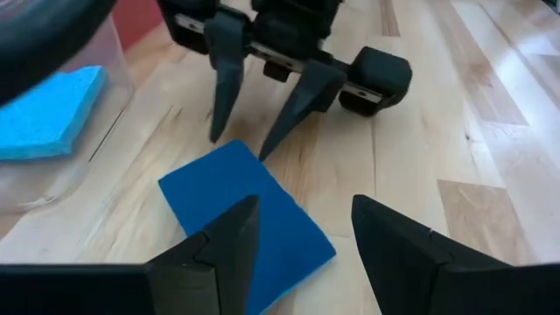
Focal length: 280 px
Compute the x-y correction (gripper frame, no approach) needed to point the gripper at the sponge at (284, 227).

left: 0.9 cm, then down: 3.5 cm

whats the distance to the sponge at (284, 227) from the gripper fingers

5.5 cm

